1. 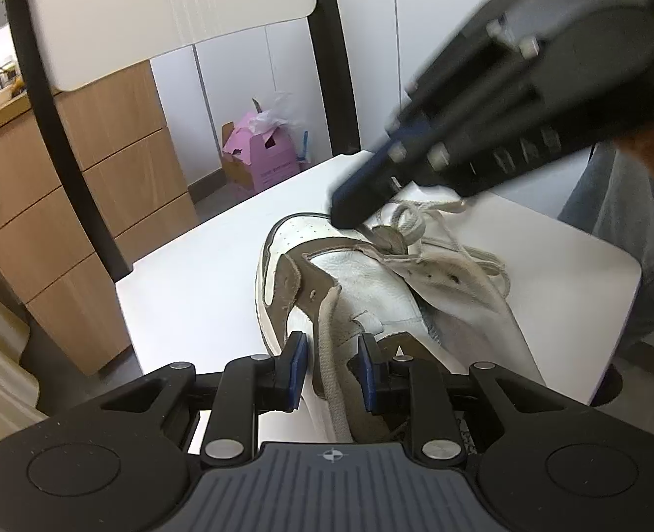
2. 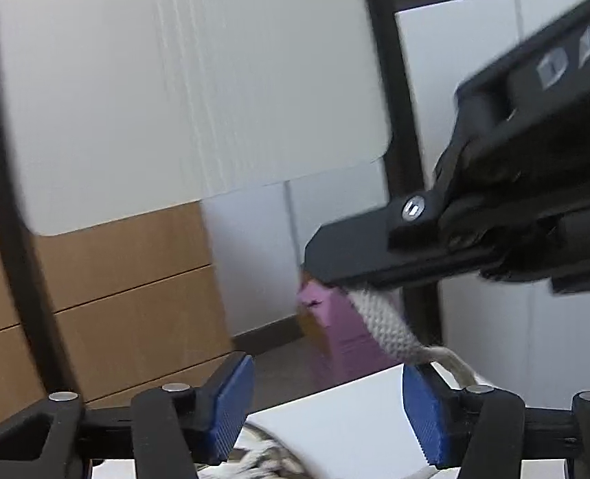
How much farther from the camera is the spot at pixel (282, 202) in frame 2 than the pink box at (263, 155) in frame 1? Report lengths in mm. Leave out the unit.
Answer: 427
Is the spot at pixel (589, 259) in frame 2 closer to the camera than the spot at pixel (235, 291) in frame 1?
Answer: Yes
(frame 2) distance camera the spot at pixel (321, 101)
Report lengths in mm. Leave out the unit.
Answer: 388
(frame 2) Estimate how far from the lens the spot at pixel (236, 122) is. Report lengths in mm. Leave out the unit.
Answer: 373
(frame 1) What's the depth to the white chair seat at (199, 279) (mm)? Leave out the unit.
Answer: 308
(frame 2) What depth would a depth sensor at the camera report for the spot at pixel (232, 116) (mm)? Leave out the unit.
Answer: 372
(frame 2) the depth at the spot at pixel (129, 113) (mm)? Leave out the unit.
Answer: 351
